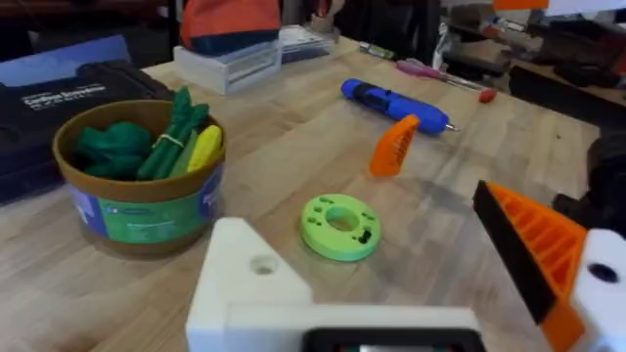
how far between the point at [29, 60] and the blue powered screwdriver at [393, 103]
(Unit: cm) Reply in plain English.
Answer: The blue powered screwdriver at [393, 103] lies at a distance from the point at [29, 60] of about 122.6 cm.
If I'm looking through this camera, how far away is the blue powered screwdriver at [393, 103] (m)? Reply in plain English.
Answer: The blue powered screwdriver at [393, 103] is at a depth of 0.625 m.
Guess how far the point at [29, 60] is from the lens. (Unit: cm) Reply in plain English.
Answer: Relative to the camera, the point at [29, 60] sits at a depth of 116.9 cm.
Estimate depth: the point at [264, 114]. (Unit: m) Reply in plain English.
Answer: Seen from the camera, the point at [264, 114] lies at a depth of 0.586 m.
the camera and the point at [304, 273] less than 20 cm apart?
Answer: no
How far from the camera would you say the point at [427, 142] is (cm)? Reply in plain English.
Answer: The point at [427, 142] is at a depth of 60.4 cm.
